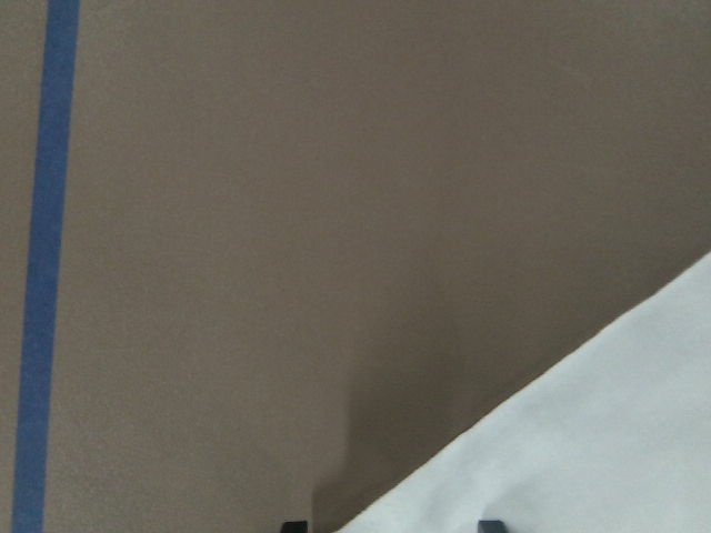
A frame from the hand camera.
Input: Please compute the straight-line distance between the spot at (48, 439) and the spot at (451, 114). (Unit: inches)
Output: 6 in
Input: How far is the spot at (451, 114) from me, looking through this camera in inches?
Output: 6 in
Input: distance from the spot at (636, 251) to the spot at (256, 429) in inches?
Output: 5 in
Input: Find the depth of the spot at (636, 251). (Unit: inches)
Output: 6 in
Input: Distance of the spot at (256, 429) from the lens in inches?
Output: 6 in
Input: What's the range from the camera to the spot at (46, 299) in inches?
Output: 6 in
